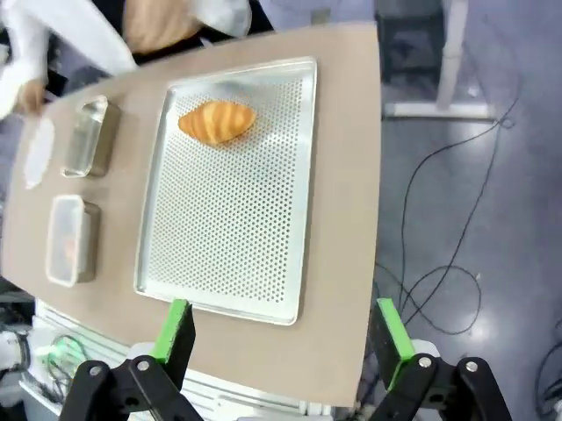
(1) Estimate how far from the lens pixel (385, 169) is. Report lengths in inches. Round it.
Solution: 50in
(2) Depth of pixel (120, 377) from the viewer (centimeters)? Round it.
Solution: 9cm
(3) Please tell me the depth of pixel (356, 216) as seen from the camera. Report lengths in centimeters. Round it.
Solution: 43cm
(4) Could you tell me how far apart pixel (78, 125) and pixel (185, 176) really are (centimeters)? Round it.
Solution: 37cm
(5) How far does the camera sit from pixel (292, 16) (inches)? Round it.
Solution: 63in
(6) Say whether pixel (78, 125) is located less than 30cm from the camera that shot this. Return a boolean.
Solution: false
